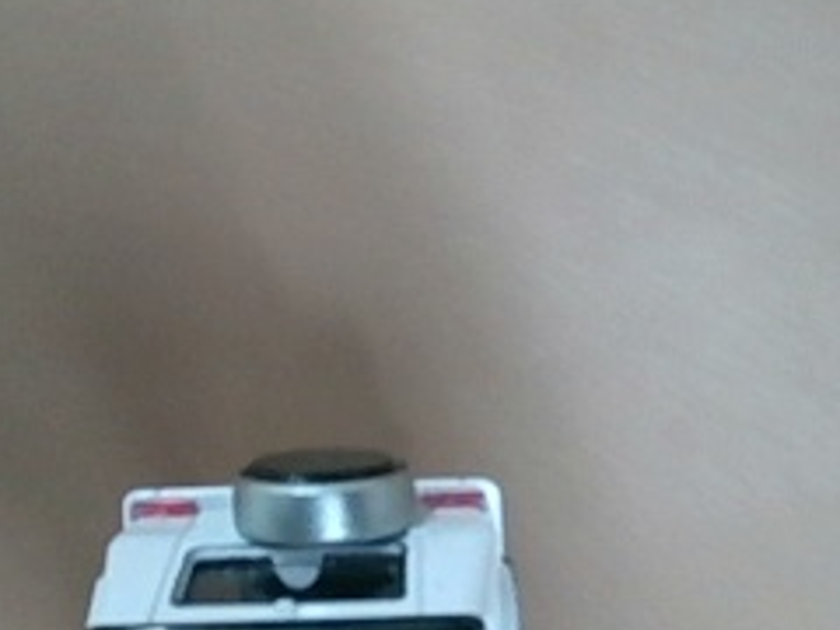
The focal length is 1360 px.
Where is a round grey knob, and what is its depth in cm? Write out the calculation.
Position in the image: (302, 498)
Edge pixels: (232, 507), (409, 488)
Size in pixels = √((409 − 232)² + (507 − 488)²) = 178 px
Physical size ≈ 2.1 cm
Distance from the camera = focal length × physical size / size in pixels = 1360 × 2.1 / 178 = 16.0 cm
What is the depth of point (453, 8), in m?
0.250
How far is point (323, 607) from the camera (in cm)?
14.8
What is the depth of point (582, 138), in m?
0.252
